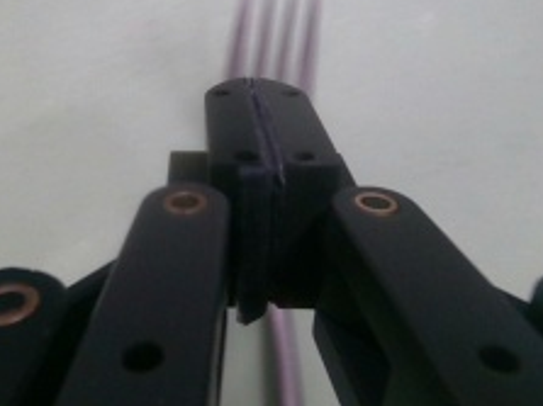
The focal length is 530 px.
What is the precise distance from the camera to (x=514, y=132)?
6.33 inches

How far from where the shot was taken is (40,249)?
0.383 ft

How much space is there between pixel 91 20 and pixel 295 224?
79mm

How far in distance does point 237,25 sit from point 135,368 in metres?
0.105

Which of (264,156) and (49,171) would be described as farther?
(49,171)

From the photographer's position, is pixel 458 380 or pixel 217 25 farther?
pixel 217 25

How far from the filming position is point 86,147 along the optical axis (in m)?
0.122

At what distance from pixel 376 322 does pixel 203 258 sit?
2.3 cm

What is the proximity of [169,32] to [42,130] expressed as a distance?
1.58 inches

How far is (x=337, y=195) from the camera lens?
0.084m

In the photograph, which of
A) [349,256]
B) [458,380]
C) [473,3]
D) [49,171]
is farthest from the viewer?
[473,3]

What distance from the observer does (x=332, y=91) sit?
0.144m

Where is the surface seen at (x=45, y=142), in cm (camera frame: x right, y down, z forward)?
(-5.3, -1.4, 11.9)

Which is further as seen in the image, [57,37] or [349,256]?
[57,37]

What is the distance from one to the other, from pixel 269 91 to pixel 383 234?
0.042 m

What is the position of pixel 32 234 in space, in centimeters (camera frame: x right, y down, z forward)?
(-5.5, 0.7, 11.6)

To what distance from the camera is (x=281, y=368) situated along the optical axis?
0.433 ft

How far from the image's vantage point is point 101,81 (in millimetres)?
124

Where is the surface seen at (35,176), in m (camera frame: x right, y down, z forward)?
(-0.055, -0.006, 0.118)

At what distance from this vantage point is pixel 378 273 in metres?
0.068

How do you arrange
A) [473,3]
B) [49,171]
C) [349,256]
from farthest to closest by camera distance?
[473,3]
[49,171]
[349,256]

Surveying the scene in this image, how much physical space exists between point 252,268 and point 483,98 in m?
0.105

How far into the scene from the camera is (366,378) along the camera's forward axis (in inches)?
3.03
